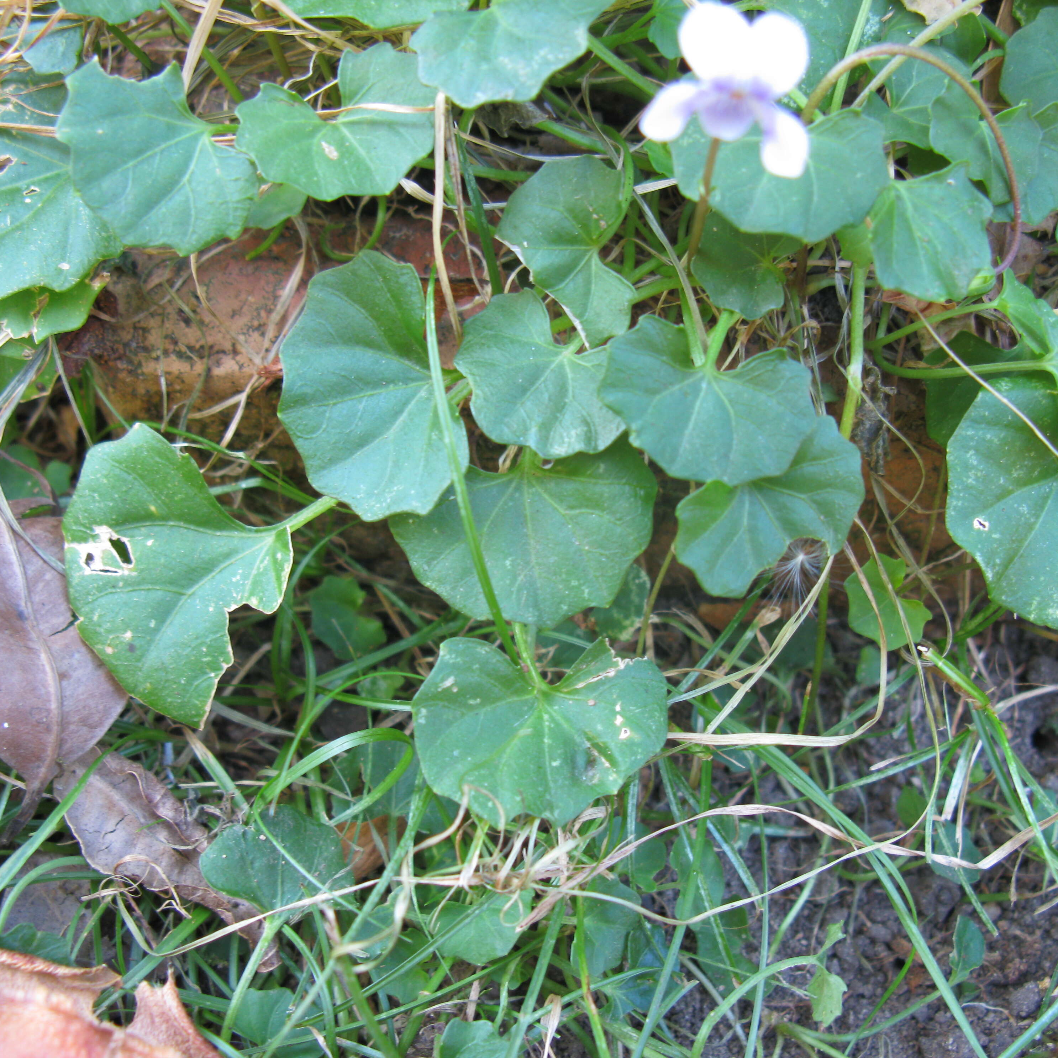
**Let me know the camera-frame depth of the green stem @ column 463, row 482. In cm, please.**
16.3 centimetres

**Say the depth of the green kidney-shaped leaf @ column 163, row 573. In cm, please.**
17.9 centimetres

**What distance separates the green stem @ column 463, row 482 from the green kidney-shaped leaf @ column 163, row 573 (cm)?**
5.3 centimetres

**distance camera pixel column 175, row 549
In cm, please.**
18.0 centimetres

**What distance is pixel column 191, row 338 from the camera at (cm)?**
20.1 centimetres

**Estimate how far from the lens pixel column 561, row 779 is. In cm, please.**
16.8 centimetres

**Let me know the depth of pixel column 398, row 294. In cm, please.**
17.7 centimetres

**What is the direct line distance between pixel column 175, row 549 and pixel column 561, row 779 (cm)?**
7.0 centimetres

